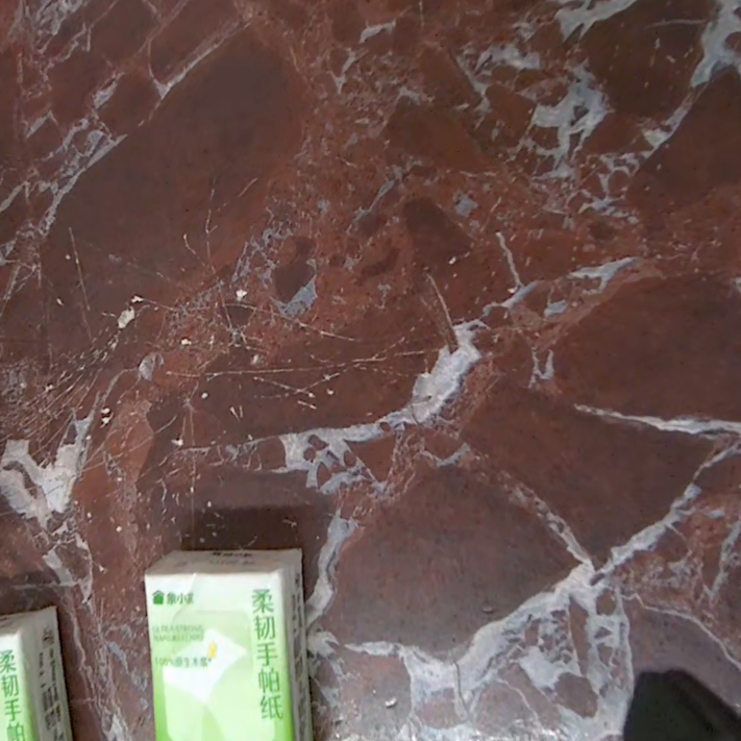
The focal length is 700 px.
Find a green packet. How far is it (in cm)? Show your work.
Location: (228, 662)
Edge pixels: (152, 684), (307, 673)
Size in the image = sqrt((307 - 152)**2 + (684 - 673)**2) = 155 px
Physical size ~ 5.6 cm
Depth = focal length * physical size / size in the image = 700 * 5.6 / 155 = 25.3 cm
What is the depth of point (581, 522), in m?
0.245
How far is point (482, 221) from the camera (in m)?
0.262
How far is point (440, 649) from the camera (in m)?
0.255
